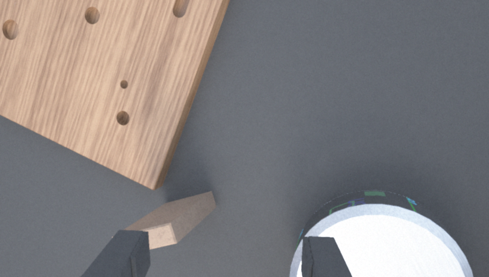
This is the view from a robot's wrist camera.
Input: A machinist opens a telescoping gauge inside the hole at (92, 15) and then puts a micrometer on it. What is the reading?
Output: Approx. 10 millimetres.
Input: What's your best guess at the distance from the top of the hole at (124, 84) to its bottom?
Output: Approx. 4 millimetres.
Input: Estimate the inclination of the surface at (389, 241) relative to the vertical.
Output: Approx. 90°.
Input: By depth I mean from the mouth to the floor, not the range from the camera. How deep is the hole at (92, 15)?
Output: Approx. 5 millimetres.
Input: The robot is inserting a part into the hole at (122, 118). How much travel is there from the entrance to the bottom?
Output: Approx. 7 millimetres.
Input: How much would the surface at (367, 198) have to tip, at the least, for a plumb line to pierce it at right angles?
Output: Approx. 90°.
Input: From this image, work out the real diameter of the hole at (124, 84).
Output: Approx. 5 millimetres.
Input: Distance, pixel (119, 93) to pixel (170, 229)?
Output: Approx. 94 millimetres.
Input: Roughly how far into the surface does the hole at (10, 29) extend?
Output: Approx. 4 millimetres.
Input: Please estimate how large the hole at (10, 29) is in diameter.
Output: Approx. 12 millimetres.
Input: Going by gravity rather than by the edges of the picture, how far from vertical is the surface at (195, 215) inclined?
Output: Approx. 0°.
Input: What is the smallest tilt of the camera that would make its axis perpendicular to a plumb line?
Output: Approx. 74°.
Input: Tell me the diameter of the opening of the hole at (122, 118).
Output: Approx. 9 millimetres.
